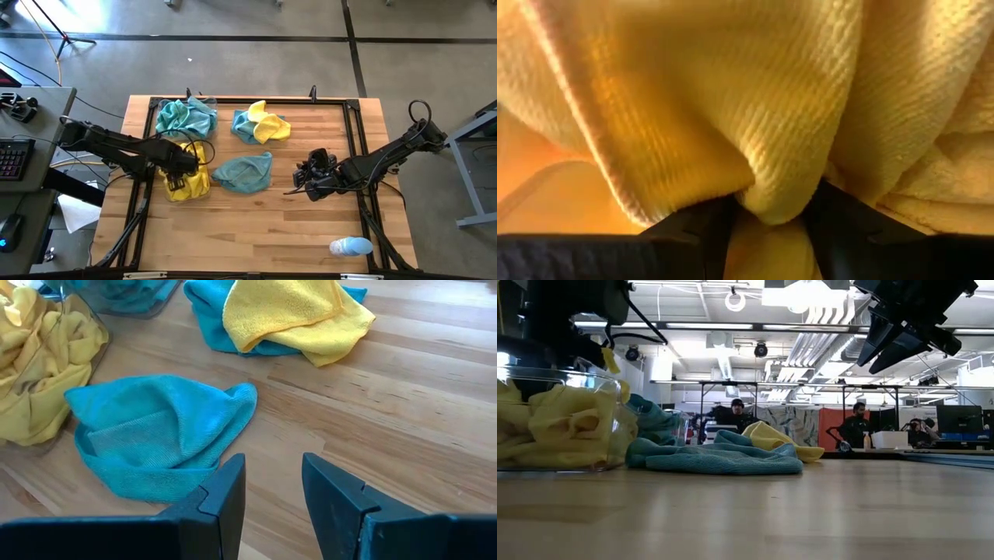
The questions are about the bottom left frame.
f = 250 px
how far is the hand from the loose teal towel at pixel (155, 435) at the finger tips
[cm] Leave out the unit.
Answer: 22.8
